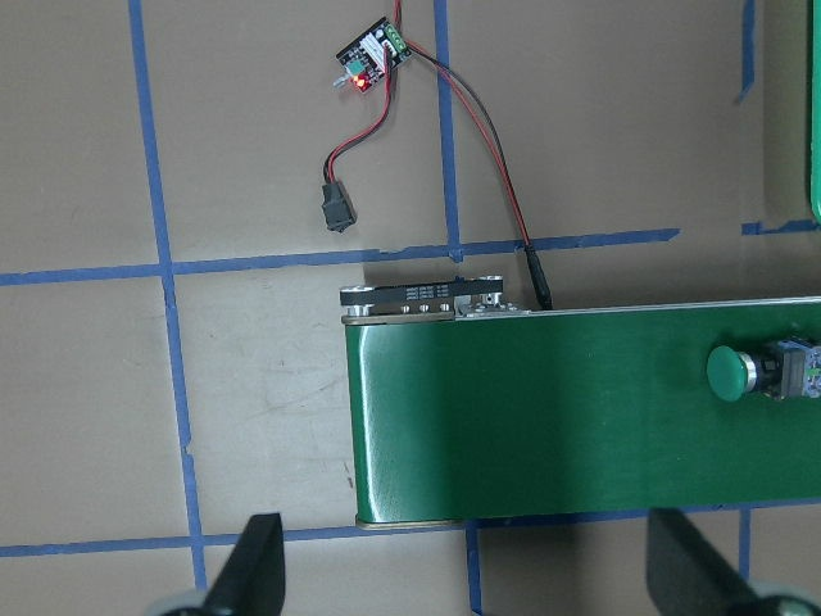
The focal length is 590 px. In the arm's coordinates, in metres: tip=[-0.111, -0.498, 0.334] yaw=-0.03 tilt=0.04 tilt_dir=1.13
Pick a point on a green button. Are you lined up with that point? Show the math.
Green button: at (725, 366)
Where the gripper would land: (429, 360)
Gap right in the picture ~ 0.208 m
Gap up in the picture ~ -0.008 m
Picture right, in the arm's axes = (cos(yaw), sin(yaw)) = (cos(-0.03), sin(-0.03)) = (1.000, -0.030)
Picture up, in the arm's axes = (-sin(yaw), cos(yaw)) = (0.030, 1.000)
Move = gap right * picture right + gap up * picture up = 0.208 * (1.000, -0.030) + (-0.008) * (0.030, 1.000) = (0.208, -0.014) m
Goal = tip + move = (-0.111, -0.498) + (0.208, -0.014) = (0.097, -0.512) m
Length of the move = sqrt(0.208**2 + (-0.014)**2) = 0.208 m
Lined up (within 0.02 m)? 0.208 >= 0.02, so no
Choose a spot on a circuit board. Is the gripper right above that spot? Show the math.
Circuit board: at (363, 57)
Where the gripper would land: (429, 360)
Gap right in the picture ~ -0.045 m
Gap up in the picture ~ 0.232 m
Picture right, in the arm's axes = (cos(yaw), sin(yaw)) = (cos(-0.03), sin(-0.03)) = (1.000, -0.030)
Picture up, in the arm's axes = (-sin(yaw), cos(yaw)) = (0.030, 1.000)
Move = gap right * picture right + gap up * picture up = -0.045 * (1.000, -0.030) + 0.232 * (0.030, 1.000) = (-0.038, 0.233) m
Goal = tip + move = (-0.111, -0.498) + (-0.038, 0.233) = (-0.149, -0.265) m
Length of the move = sqrt((-0.038)**2 + 0.233**2) = 0.236 m
Lined up (within 0.02 m)? 0.236 >= 0.02, so no
